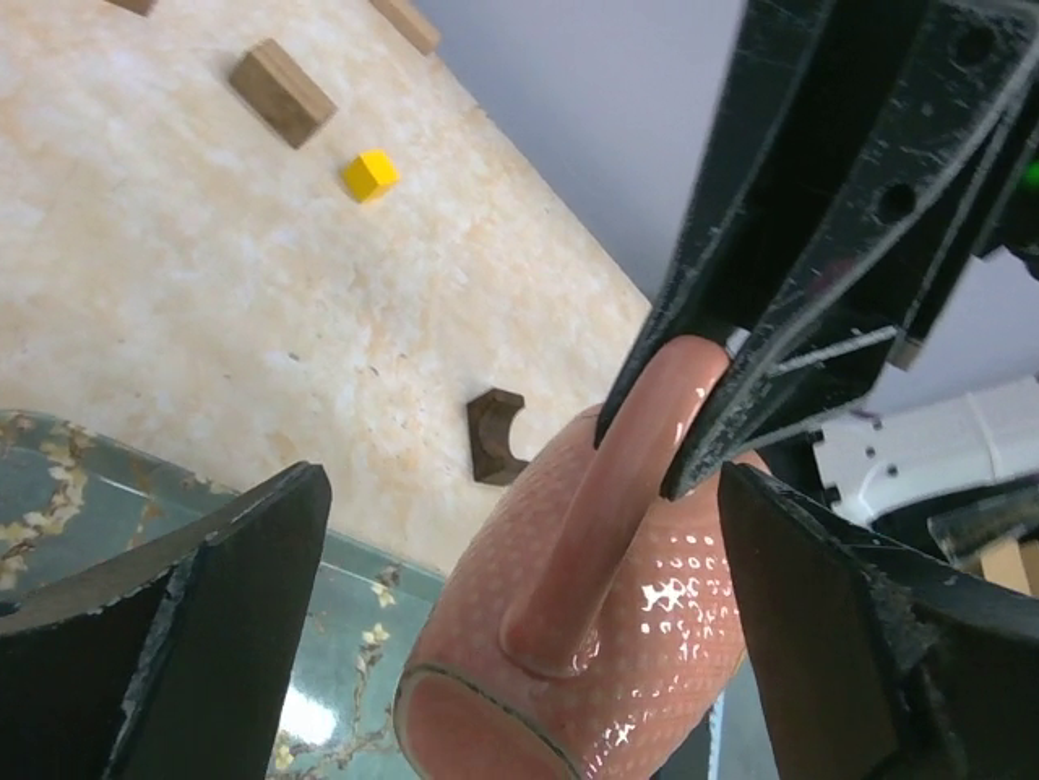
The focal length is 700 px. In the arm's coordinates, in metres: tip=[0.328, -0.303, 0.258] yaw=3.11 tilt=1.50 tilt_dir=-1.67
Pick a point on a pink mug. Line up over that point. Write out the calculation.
Pink mug: pixel (578, 654)
Spot straight below the gripper: (155, 674)
Error right in the picture ≈ 0.016 m
Error up in the picture ≈ -0.033 m, ignoring height (the point only appears above the landing spot because of the viewpoint)
Picture right, in the arm's axes = (cos(yaw), sin(yaw)) = (cos(3.11), sin(3.11)) = (-1.000, 0.032)
Picture up, in the arm's axes = (-sin(yaw), cos(yaw)) = (-0.032, -1.000)
Move = error right × picture right + error up × picture up = 0.016 × (-1.000, 0.032) + (-0.033) × (-0.032, -1.000) = (-0.015, 0.034) m
Target = tip + move = (0.328, -0.303) + (-0.015, 0.034) = (0.313, -0.269) m
Length of the move = √((-0.015)² + 0.034²) = 0.037 m
Lined up already (within 0.02 m)? 0.037 ≥ 0.02, so no
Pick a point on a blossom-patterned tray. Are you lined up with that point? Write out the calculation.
Blossom-patterned tray: pixel (10, 499)
Spot straight below the gripper: (155, 674)
Error right in the picture ≈ -0.076 m
Error up in the picture ≈ 0.056 m
Picture right, in the arm's axes = (cos(yaw), sin(yaw)) = (cos(3.11), sin(3.11)) = (-1.000, 0.032)
Picture up, in the arm's axes = (-sin(yaw), cos(yaw)) = (-0.032, -1.000)
Move = error right × picture right + error up × picture up = -0.076 × (-1.000, 0.032) + 0.056 × (-0.032, -1.000) = (0.074, -0.058) m
Target = tip + move = (0.328, -0.303) + (0.074, -0.058) = (0.402, -0.361) m
Length of the move = √(0.074² + (-0.058)²) = 0.094 m
Lined up (within 0.02 m)? 0.094 ≥ 0.02, so no
